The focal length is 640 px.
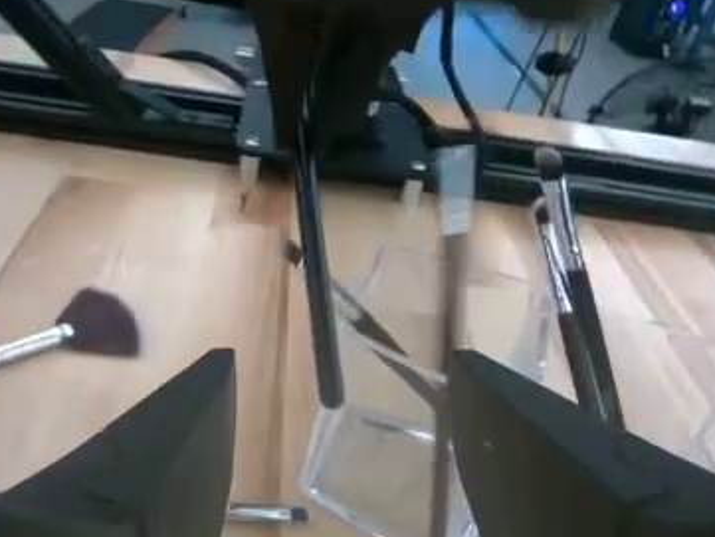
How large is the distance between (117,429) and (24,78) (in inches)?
16.94

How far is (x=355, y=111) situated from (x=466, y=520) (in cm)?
15.4

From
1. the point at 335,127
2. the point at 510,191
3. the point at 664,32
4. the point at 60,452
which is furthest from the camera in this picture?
the point at 664,32

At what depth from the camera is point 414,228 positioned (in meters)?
0.402

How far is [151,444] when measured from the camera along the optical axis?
2.70 inches

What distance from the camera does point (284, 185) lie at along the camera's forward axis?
0.412m

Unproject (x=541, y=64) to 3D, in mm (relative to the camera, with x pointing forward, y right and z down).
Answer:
(1129, 309, -347)

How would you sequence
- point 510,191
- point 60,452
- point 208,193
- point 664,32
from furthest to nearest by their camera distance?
point 664,32 > point 510,191 > point 208,193 > point 60,452

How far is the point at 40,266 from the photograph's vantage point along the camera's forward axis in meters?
0.298

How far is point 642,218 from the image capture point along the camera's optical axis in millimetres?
469

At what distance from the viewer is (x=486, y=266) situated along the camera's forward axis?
385mm

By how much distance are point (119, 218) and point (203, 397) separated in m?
0.287

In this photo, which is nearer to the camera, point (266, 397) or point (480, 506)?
point (480, 506)

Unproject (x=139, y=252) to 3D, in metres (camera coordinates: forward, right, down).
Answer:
(0.324, -0.113, -0.008)

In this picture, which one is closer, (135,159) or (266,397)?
(266,397)

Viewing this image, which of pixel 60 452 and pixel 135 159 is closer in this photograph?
pixel 60 452

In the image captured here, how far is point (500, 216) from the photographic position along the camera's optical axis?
0.437 metres

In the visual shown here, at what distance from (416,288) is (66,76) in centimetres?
24.6

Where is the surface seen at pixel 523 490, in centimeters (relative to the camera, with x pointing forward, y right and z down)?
(8.3, 2.0, 2.8)

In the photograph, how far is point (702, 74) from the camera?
8.799ft

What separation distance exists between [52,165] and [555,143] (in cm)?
36.7

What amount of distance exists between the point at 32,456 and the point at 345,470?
113 millimetres

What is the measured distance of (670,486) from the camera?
0.218ft
